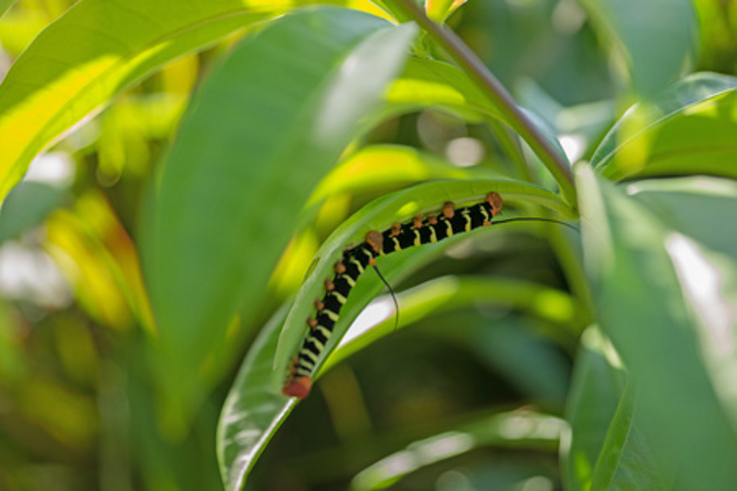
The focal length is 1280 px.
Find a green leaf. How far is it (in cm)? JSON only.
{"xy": [256, 169], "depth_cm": 38.7}
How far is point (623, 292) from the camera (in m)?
0.392
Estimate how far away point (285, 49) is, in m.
0.420
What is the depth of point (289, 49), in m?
0.421
